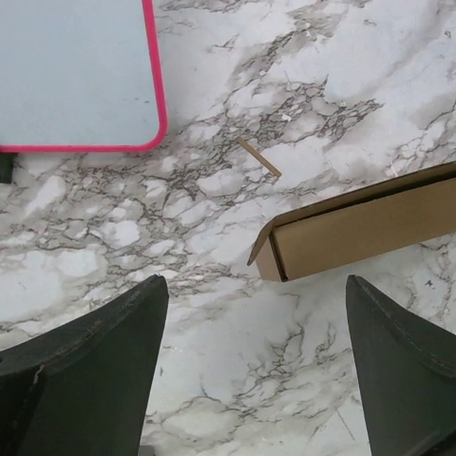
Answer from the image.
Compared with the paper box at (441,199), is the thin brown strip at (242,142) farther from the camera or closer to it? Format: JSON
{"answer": "farther"}

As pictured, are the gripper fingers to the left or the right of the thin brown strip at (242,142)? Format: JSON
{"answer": "right"}

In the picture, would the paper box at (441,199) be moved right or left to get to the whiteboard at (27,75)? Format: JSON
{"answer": "left"}

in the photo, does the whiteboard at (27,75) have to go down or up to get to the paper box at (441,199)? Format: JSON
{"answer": "down"}

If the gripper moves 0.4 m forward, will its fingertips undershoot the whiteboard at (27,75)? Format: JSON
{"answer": false}

